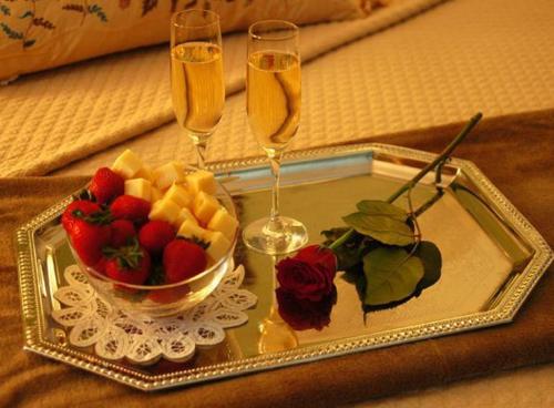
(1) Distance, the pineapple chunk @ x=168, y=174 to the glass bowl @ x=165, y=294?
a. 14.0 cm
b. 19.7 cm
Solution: a.
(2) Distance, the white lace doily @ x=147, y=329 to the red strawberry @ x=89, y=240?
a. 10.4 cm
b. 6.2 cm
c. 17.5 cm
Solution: a.
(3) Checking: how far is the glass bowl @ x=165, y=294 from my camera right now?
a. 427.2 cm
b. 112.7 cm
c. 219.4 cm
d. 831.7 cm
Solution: b.
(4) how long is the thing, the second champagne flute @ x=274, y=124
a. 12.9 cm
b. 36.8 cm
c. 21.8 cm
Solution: c.
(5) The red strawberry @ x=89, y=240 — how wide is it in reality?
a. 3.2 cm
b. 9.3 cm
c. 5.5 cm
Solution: a.
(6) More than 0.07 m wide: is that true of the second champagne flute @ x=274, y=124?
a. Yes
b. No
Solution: b.
